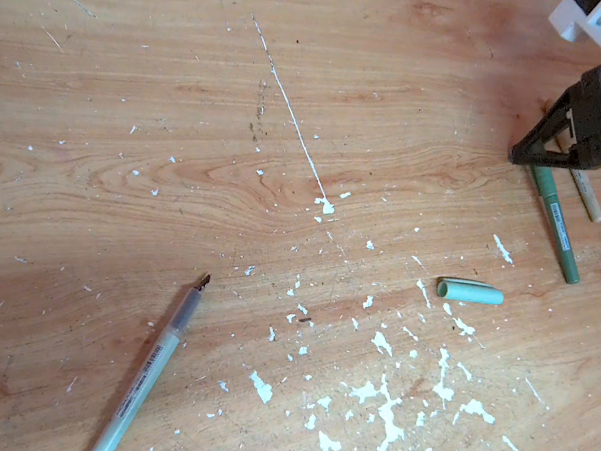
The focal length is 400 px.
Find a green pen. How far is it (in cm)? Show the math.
Location: (546, 185)
Edges: (539, 167), (576, 283)
Apparent span = √((576 - 539)² + (283 - 167)²) = 122 px
Actual span ≈ 11.1 cm
Depth = focal length · actual span / apparent span = 400 · 11.1 / 122 = 36.4 cm
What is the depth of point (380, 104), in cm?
36.3
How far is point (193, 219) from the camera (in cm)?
27.3
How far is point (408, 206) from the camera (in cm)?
33.9
